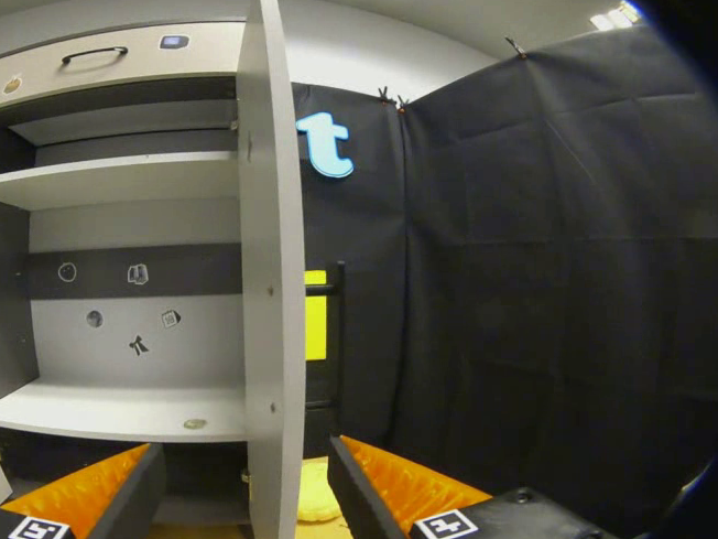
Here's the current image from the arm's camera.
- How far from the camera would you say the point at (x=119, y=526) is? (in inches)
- That's 2.3 inches.
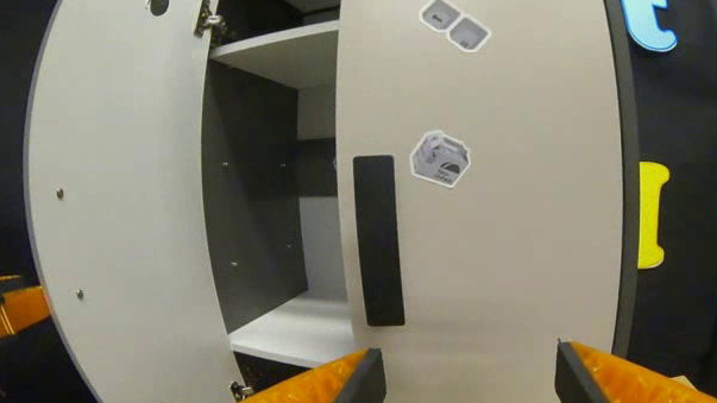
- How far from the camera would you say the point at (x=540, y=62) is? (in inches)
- That's 11.5 inches.
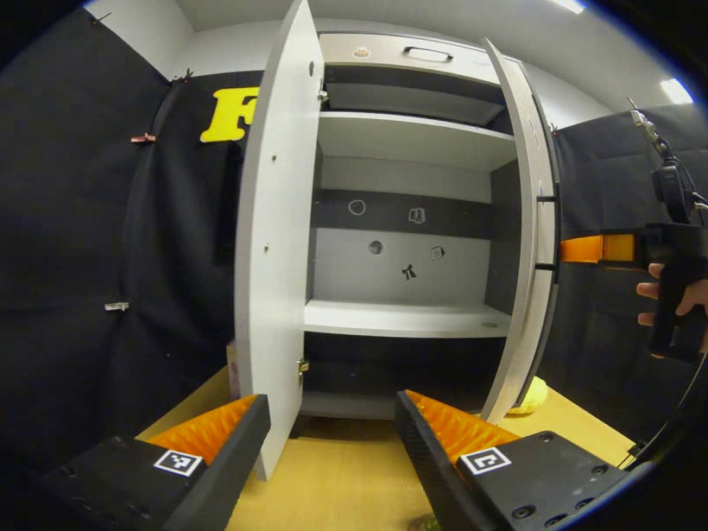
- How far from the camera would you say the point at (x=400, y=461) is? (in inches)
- That's 17.3 inches.
